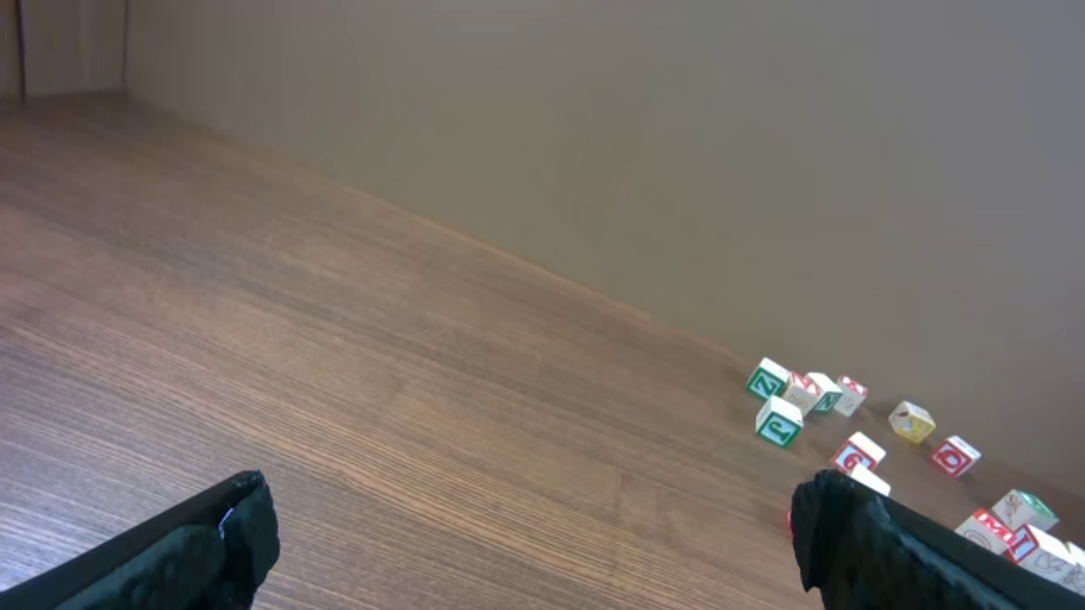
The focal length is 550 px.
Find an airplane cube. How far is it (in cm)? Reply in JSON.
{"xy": [777, 429], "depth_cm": 49.5}
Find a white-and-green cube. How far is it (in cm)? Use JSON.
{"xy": [767, 383], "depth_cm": 56.3}
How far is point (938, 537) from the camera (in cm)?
6.8
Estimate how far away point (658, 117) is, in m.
0.553
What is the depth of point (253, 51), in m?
0.585
